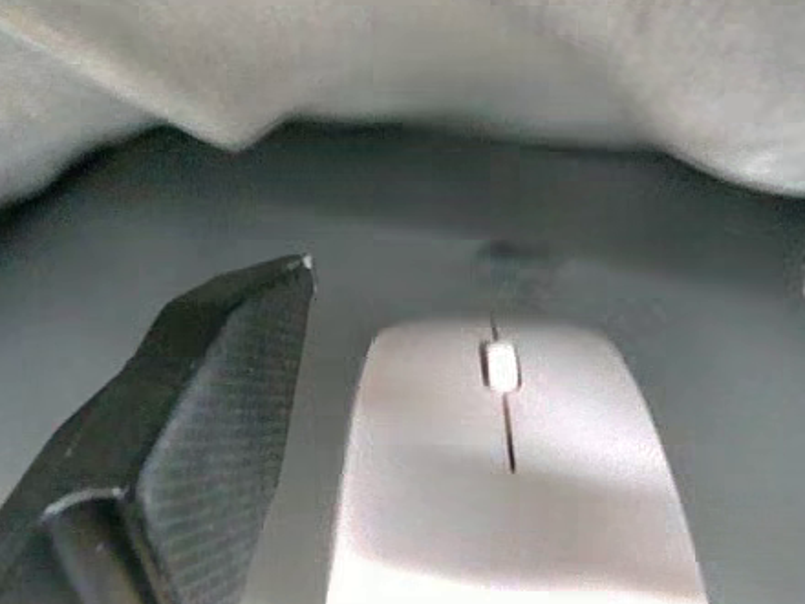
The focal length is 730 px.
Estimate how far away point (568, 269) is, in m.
0.19
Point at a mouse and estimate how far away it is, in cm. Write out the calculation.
Position in the image: (513, 517)
Opposite edges: (341, 483), (674, 483)
Apparent span = 674 - 341 = 333 px
Real span ≈ 5.2 cm
Depth = focal length * real span / apparent span = 730 * 5.2 / 333 = 11.4 cm
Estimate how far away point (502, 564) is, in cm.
9.8
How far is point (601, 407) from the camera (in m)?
0.13
